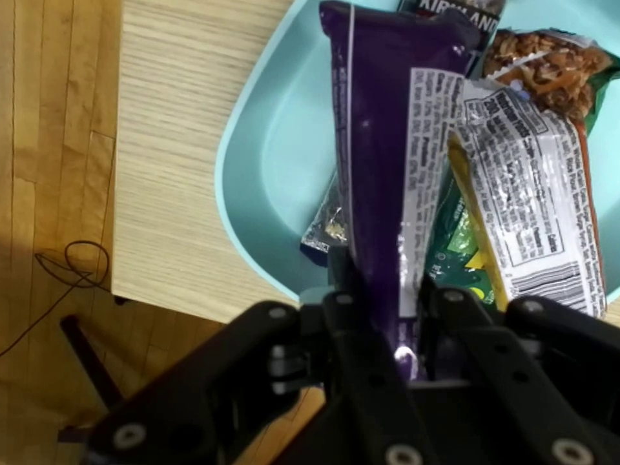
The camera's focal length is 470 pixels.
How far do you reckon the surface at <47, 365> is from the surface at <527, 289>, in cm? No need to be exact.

approximately 154 cm

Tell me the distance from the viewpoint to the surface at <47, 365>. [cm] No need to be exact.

approximately 140 cm

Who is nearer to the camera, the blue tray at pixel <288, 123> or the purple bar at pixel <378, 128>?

the purple bar

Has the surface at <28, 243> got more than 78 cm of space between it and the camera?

yes

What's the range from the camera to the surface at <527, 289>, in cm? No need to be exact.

approximately 19 cm

